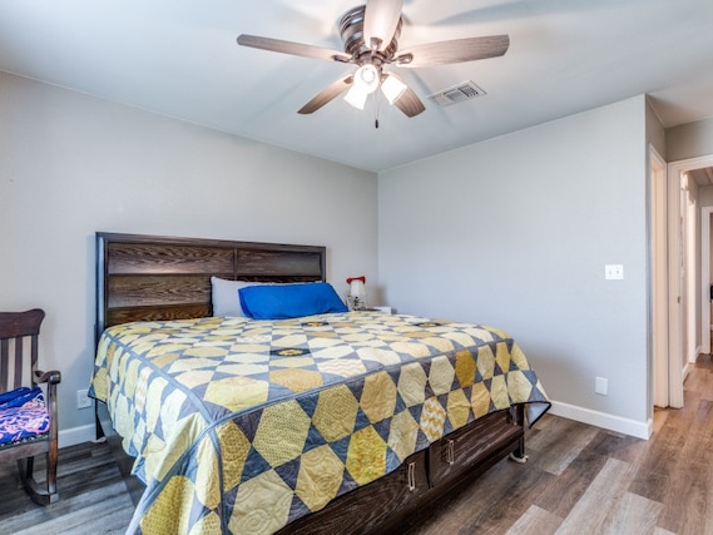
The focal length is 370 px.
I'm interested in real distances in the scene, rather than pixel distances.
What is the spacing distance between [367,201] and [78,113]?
2.82 metres

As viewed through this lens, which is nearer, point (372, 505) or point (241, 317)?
point (372, 505)

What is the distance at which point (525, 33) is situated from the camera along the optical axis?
1930 mm

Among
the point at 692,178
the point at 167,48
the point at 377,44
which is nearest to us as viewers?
the point at 377,44

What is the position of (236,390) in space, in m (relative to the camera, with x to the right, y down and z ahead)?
(-0.38, 0.39, 1.18)

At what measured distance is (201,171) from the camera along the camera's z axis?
122 inches

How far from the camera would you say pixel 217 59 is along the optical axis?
2149 mm

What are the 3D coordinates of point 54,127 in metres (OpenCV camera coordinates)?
(-1.99, -0.92, 2.44)

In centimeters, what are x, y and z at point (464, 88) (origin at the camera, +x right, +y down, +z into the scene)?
(72, -120, 249)

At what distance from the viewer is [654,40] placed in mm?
1996

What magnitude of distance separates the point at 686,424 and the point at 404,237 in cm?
287

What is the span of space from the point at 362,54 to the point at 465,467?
6.91ft

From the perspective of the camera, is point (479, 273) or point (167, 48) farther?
point (479, 273)

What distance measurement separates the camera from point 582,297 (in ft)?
9.48

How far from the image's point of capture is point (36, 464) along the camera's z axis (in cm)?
224

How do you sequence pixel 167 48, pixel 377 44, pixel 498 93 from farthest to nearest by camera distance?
1. pixel 498 93
2. pixel 167 48
3. pixel 377 44

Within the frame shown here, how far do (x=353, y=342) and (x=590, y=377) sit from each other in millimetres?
2110

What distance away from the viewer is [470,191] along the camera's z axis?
3638mm

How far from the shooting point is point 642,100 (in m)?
2.59

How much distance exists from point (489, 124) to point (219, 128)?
2280 millimetres

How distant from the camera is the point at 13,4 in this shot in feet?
5.64

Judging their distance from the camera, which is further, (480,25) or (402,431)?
(480,25)

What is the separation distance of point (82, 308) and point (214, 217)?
1166 millimetres
